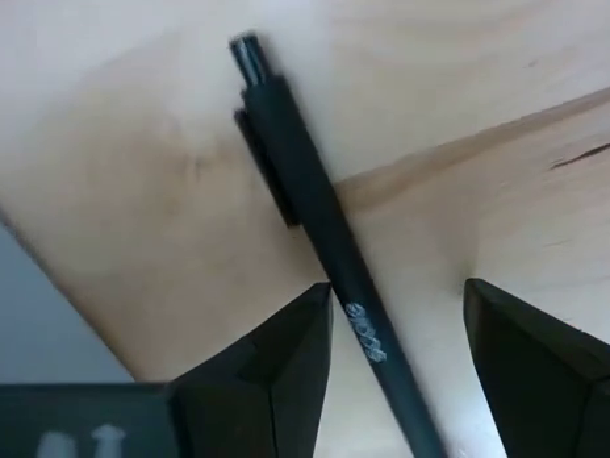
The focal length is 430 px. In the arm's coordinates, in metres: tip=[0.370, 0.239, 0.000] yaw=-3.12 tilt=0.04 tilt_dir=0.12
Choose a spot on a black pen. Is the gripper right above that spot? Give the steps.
Black pen: at (268, 120)
Going straight down, the gripper lands at: (395, 294)
Offset right in the picture ≈ -0.029 m
Offset up in the picture ≈ 0.045 m
Picture right, in the arm's axes = (cos(yaw), sin(yaw)) = (cos(-3.12), sin(-3.12)) = (-1.000, -0.022)
Picture up, in the arm's axes = (-sin(yaw), cos(yaw)) = (0.022, -1.000)
Move = offset right × picture right + offset up × picture up = -0.029 × (-1.000, -0.022) + 0.045 × (0.022, -1.000) = (0.030, -0.044) m
New position = tip + move = (0.370, 0.239) + (0.030, -0.044) = (0.400, 0.195) m
Length of the move = √(0.030² + (-0.044)²) = 0.053 m
Lined up (within 0.02 m)? 0.053 ≥ 0.02, so no
